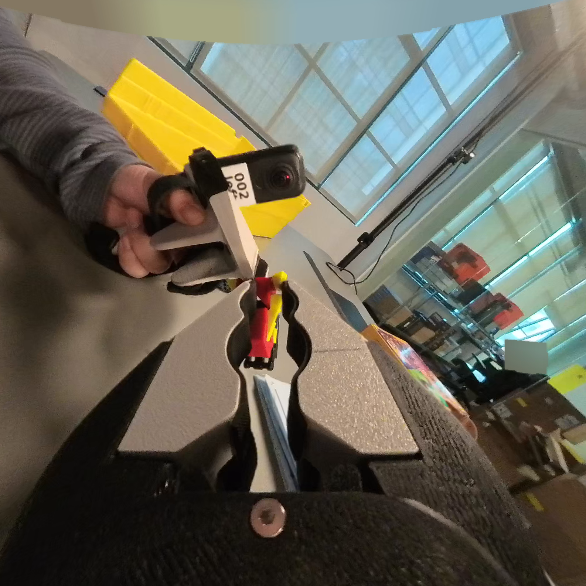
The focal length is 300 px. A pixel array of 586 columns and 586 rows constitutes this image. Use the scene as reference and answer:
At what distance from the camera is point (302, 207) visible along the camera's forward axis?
23.16 inches

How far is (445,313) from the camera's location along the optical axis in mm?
4576

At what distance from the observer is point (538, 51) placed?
9.958ft

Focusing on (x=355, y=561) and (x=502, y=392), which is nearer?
(x=355, y=561)

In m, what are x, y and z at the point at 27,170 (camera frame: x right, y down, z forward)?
(-0.225, -0.102, 0.241)

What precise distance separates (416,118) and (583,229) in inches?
138.24

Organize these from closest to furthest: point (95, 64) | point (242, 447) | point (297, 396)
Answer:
point (297, 396)
point (242, 447)
point (95, 64)

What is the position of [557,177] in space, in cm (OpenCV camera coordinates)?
(333.7, -144.0, 417.5)

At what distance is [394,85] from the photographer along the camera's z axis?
2.94m

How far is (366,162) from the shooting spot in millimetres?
3296

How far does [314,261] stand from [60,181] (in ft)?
1.89

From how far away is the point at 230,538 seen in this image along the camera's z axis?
0.146 feet

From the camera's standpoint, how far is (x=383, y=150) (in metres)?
3.27

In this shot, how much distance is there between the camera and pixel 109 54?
6.878 ft

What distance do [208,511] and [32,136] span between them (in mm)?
299

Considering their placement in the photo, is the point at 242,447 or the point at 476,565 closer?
the point at 476,565

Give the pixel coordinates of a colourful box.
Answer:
[415, 371]

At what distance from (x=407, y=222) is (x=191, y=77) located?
8.111 feet
